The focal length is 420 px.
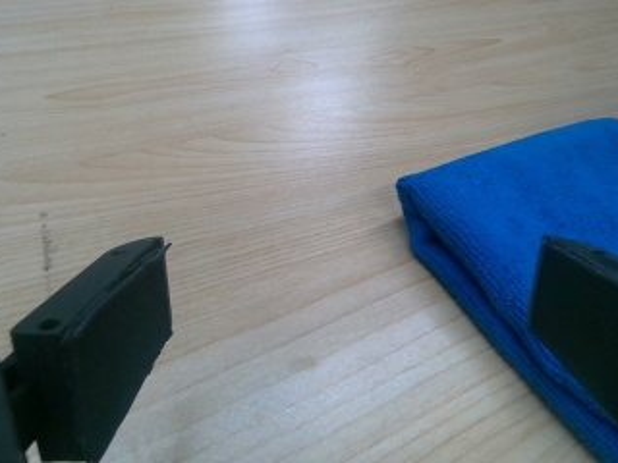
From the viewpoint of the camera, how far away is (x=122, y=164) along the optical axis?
0.628 feet

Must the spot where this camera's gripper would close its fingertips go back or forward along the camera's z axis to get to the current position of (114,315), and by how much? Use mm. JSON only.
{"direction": "back", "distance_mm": 42}

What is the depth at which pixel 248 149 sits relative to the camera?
8.29 inches

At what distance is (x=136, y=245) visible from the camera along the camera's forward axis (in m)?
0.088

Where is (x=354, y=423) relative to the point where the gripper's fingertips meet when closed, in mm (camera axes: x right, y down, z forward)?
(7, 55, 23)

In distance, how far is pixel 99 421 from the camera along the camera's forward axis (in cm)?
6.7

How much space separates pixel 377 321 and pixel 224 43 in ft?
0.681

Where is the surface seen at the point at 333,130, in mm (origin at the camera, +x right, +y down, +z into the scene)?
(13, -56, 231)

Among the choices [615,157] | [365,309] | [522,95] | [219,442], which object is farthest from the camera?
[522,95]

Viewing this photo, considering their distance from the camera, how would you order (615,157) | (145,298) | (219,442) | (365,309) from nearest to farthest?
(145,298)
(219,442)
(365,309)
(615,157)

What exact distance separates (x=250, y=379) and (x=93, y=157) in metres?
0.126

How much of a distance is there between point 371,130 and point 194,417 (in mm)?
173

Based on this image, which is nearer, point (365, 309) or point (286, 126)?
point (365, 309)

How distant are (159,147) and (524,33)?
324mm

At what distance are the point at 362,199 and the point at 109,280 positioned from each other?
14.3 cm

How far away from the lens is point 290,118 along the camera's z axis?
0.762 ft

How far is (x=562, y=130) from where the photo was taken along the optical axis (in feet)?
0.713

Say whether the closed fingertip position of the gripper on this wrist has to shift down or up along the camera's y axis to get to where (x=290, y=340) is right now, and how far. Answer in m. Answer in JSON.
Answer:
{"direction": "down", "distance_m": 0.032}

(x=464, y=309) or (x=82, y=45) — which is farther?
(x=82, y=45)

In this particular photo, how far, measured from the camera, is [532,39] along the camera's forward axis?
1.148ft

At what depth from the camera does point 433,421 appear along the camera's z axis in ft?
0.463

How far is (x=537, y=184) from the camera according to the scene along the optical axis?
19.2 centimetres

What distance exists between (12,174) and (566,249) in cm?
20.5

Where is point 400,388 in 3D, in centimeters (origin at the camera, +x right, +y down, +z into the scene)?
(3.2, 5.5, 14.6)

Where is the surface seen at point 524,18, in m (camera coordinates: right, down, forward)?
(0.193, -0.192, 0.375)

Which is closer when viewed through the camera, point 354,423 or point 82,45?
point 354,423

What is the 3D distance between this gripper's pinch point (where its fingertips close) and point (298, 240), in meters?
0.068
